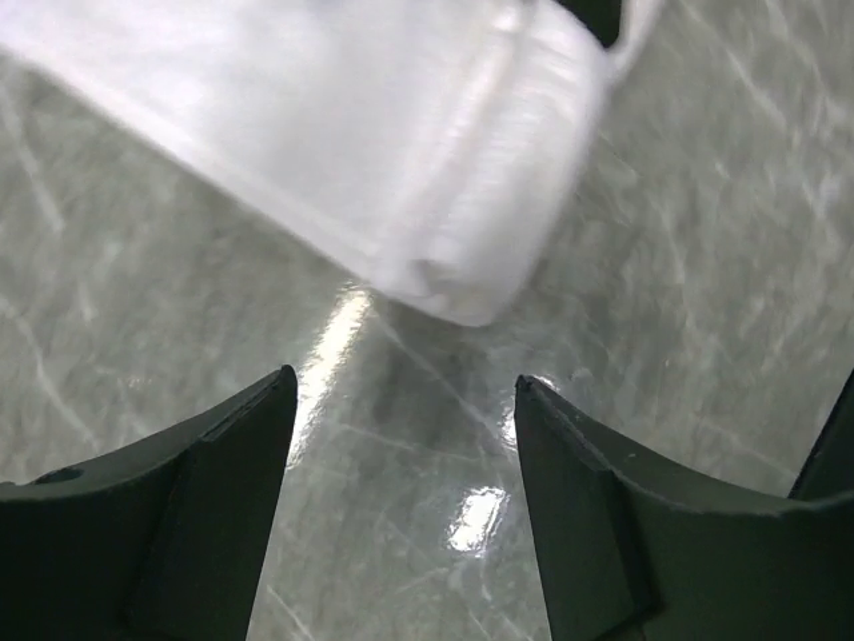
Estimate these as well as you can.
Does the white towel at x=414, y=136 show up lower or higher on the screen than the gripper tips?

higher

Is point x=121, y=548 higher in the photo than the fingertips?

no

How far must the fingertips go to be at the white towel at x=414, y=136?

approximately 13.9 cm

